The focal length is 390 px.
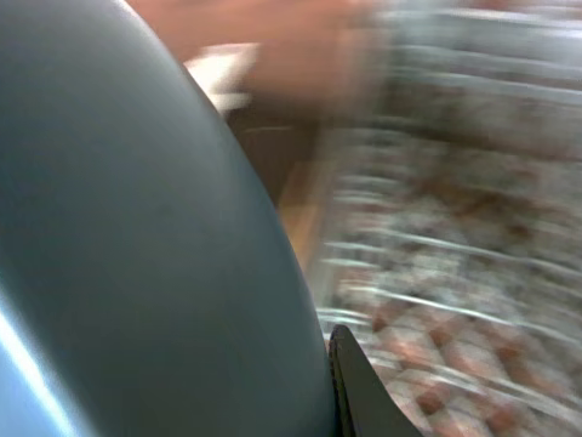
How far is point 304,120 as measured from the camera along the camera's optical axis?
41.9cm

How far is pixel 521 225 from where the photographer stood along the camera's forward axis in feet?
1.147

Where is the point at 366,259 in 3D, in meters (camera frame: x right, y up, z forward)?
(0.069, -0.037, 0.362)

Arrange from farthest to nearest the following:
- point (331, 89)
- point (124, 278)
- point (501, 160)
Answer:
point (331, 89) → point (501, 160) → point (124, 278)

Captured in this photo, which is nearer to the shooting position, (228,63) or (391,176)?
(391,176)

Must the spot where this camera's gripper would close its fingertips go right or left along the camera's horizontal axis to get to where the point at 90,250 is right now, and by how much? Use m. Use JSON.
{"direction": "left", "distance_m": 0.030}

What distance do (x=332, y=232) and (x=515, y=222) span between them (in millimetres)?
164

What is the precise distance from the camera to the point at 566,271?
0.333 meters

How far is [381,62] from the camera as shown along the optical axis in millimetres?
404

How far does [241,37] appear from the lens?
1.528 ft

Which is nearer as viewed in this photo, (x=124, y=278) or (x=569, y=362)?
(x=124, y=278)

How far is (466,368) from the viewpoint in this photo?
32.9 cm

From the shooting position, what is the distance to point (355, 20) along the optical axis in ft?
1.480

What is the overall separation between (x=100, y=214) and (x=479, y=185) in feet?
1.210

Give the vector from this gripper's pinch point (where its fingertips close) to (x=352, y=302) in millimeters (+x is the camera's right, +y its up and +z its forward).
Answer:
(55, -41, 258)

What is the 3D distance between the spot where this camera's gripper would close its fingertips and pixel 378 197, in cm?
29.8

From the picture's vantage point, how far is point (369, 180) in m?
0.382

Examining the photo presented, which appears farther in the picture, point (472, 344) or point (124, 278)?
point (472, 344)

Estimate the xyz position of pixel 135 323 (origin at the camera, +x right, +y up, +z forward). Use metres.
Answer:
(-0.024, -0.016, 0.059)

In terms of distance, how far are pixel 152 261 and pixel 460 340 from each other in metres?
0.332

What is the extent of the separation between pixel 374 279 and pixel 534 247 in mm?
142

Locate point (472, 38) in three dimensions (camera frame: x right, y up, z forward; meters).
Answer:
(0.178, 0.177, 0.383)

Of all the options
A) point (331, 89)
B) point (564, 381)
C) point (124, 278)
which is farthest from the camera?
point (331, 89)

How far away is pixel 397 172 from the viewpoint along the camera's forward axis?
0.379m

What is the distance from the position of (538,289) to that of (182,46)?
45.8 cm

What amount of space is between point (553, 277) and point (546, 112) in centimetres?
15.7

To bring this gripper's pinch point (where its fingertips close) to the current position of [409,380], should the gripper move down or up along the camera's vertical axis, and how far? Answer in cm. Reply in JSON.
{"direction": "down", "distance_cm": 10.3}
